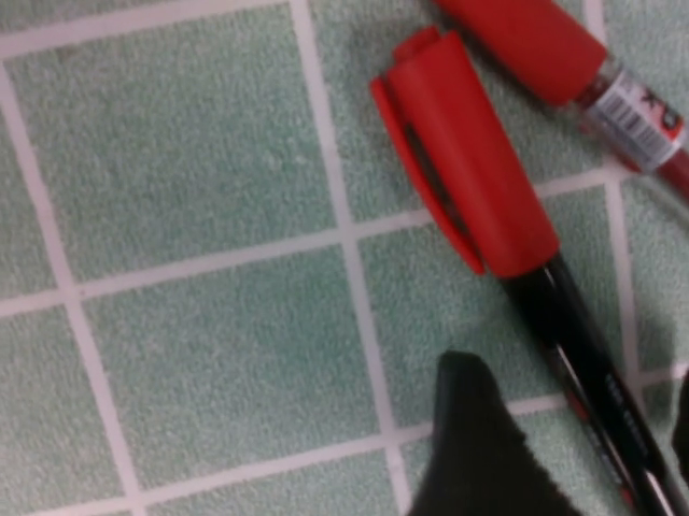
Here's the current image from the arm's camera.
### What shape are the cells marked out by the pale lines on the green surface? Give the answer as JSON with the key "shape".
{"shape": "square"}

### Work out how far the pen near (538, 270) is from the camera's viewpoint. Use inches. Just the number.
3.9

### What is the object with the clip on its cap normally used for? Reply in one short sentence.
It is normally used for writing or drawing.

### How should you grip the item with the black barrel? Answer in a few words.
Gently, across the middle of its barrel.

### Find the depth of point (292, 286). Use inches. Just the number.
4.1

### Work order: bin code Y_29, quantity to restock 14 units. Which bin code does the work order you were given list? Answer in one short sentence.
The work order lists bin code Y_29.

